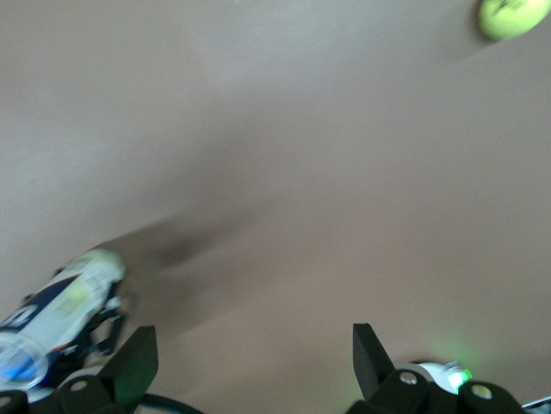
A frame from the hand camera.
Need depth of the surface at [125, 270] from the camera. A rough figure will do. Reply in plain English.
22 in.

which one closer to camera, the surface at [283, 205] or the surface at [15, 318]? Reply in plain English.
That's the surface at [15, 318].

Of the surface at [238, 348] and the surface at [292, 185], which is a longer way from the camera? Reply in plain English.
The surface at [238, 348] is more distant.

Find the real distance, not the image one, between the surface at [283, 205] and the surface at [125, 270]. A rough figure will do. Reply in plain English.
11 in

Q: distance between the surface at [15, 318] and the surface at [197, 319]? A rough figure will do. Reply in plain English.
About 11 in.

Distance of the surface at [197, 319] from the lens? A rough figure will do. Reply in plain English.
Estimated at 24 in.

